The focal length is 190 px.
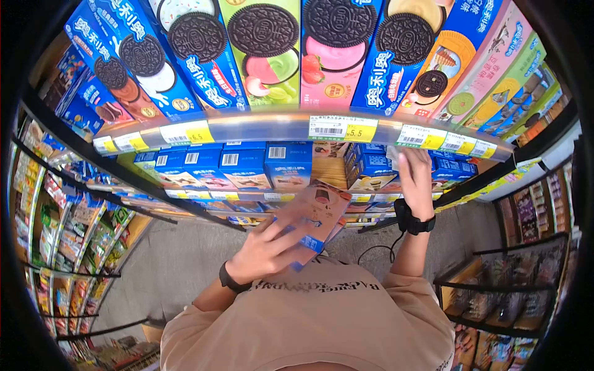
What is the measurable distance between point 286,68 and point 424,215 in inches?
12.59

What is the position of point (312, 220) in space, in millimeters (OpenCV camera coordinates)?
(22, 57, 292)

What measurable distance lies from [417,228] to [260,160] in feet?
1.05

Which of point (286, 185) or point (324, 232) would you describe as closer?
point (324, 232)

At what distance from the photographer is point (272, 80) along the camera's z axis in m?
0.16

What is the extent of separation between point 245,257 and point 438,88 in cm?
34.4

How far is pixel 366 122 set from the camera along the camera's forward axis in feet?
0.65

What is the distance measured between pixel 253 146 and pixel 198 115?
0.535ft

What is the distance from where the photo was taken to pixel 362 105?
0.597 feet

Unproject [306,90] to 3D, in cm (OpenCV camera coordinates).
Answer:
(0.8, -9.1, 17.1)

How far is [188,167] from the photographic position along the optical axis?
1.117 ft

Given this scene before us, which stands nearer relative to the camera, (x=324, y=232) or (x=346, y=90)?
(x=346, y=90)

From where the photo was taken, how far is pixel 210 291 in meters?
0.28

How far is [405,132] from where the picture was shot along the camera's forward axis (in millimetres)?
203

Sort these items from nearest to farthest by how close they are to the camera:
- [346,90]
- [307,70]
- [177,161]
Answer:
[307,70] < [346,90] < [177,161]

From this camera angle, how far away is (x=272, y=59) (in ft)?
0.43

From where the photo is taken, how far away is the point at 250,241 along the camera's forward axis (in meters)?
0.28

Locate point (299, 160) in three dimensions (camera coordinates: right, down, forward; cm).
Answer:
(0.2, -4.0, 34.1)

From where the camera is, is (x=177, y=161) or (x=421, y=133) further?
(x=177, y=161)

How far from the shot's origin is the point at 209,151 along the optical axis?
0.35 meters

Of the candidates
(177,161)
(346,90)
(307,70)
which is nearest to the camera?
(307,70)

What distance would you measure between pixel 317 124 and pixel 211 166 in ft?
0.77

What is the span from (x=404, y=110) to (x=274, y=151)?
0.763 ft
